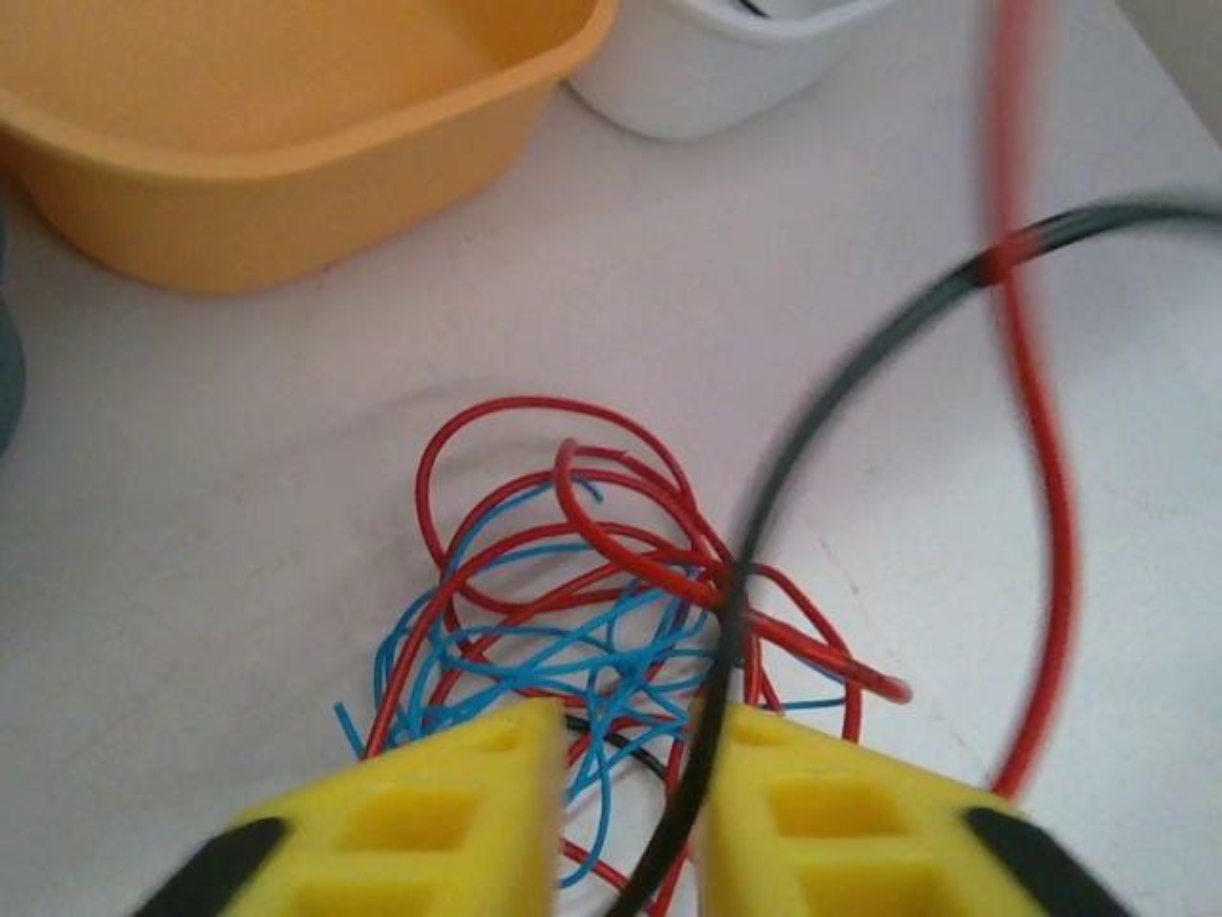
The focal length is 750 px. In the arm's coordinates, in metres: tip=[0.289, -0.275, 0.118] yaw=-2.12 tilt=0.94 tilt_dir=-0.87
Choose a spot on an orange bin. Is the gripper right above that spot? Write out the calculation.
Orange bin: pixel (134, 113)
Spot straight below the gripper: (456, 767)
Error right in the picture ≈ -0.103 m
Error up in the picture ≈ 0.162 m
Picture right, in the arm's axes = (cos(yaw), sin(yaw)) = (cos(-2.12), sin(-2.12)) = (-0.522, -0.853)
Picture up, in the arm's axes = (-sin(yaw), cos(yaw)) = (0.853, -0.522)
Move = error right × picture right + error up × picture up = -0.103 × (-0.522, -0.853) + 0.162 × (0.853, -0.522) = (0.192, 0.003) m
Goal = tip + move = (0.289, -0.275) + (0.192, 0.003) = (0.481, -0.272) m
Length of the move = √(0.192² + 0.003²) = 0.192 m
Lined up (within 0.02 m)? 0.192 ≥ 0.02, so no
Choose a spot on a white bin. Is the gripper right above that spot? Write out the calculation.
White bin: pixel (684, 67)
Spot straight below the gripper: (456, 767)
Error right in the picture ≈ 0.046 m
Error up in the picture ≈ 0.203 m
Picture right, in the arm's axes = (cos(yaw), sin(yaw)) = (cos(-2.12), sin(-2.12)) = (-0.522, -0.853)
Picture up, in the arm's axes = (-sin(yaw), cos(yaw)) = (0.853, -0.522)
Move = error right × picture right + error up × picture up = 0.046 × (-0.522, -0.853) + 0.203 × (0.853, -0.522) = (0.149, -0.145) m
Goal = tip + move = (0.289, -0.275) + (0.149, -0.145) = (0.438, -0.420) m
Length of the move = √(0.149² + (-0.145)²) = 0.208 m
Lined up (within 0.02 m)? 0.208 ≥ 0.02, so no
